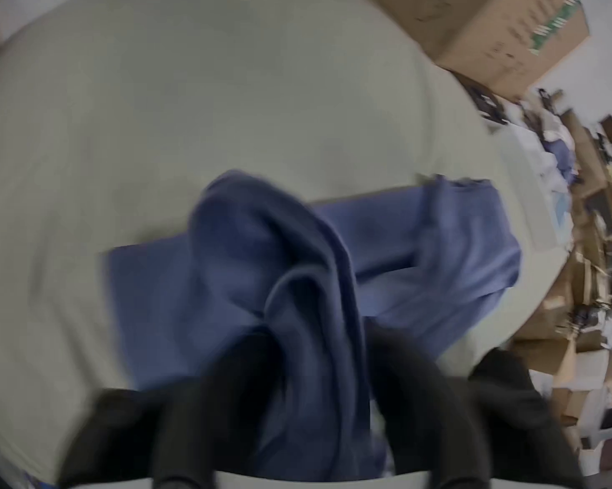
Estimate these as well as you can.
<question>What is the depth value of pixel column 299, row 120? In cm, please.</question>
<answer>Roughly 23.3 centimeters from the viewpoint.</answer>
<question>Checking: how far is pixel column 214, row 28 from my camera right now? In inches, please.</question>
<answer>It's about 9.5 inches away.</answer>
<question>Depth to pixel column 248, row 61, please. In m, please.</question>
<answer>I'd say 0.237 meters.</answer>
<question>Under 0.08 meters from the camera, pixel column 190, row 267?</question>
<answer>No.</answer>
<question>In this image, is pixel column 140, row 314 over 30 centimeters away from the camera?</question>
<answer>No.</answer>
